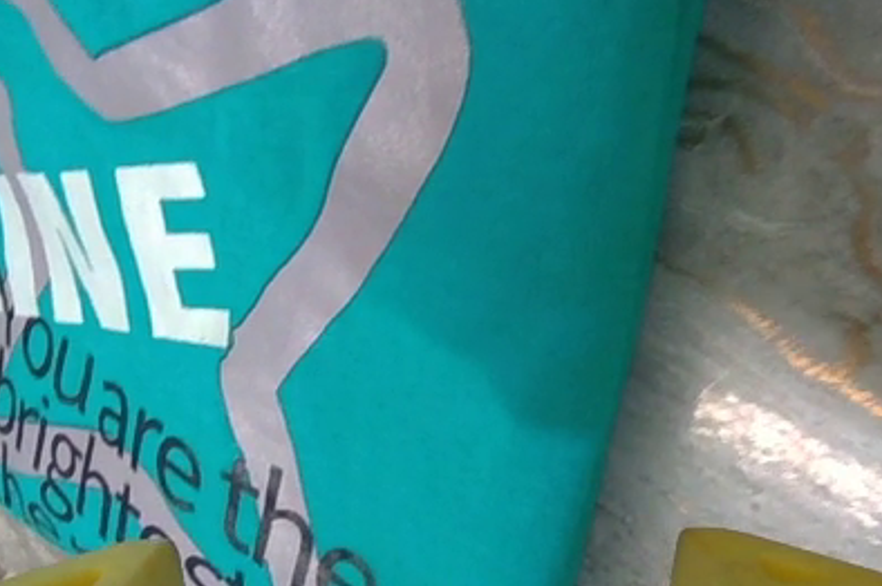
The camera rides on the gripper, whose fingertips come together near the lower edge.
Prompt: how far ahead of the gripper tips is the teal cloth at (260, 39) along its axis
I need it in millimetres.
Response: About 63 mm.

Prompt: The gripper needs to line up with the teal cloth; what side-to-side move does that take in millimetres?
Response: 25 mm to the left.

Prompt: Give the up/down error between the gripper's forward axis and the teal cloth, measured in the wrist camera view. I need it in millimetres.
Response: 44 mm up.

